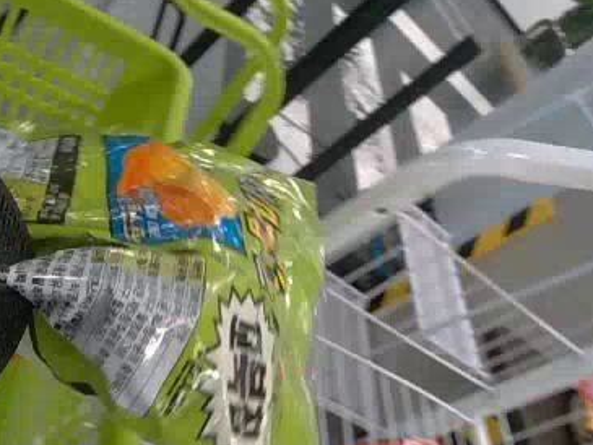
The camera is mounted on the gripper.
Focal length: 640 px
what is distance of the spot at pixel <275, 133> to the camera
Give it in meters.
2.64 metres.

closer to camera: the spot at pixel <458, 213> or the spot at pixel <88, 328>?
The spot at pixel <88, 328>.

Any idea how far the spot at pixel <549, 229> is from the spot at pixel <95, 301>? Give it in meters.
2.00 metres.

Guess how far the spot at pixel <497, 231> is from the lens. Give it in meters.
2.11 metres.

